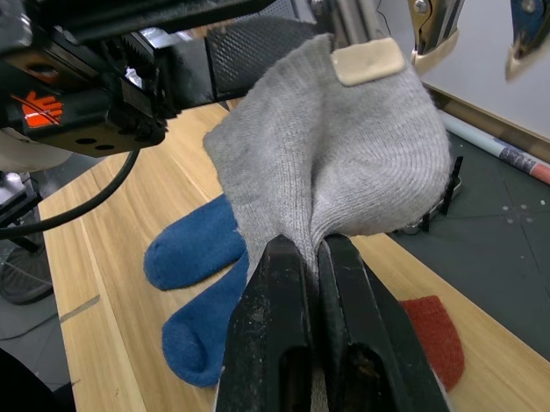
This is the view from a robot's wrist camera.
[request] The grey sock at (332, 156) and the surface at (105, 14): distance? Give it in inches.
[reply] 2.8 in.
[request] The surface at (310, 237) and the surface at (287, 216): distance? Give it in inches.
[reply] 0.4 in.
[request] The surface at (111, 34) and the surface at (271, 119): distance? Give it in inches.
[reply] 1.9 in.
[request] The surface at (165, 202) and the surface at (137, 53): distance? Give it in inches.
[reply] 12.0 in.
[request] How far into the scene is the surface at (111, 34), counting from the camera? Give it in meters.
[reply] 0.091 m.
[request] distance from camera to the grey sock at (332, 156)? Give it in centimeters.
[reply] 10.3 cm.
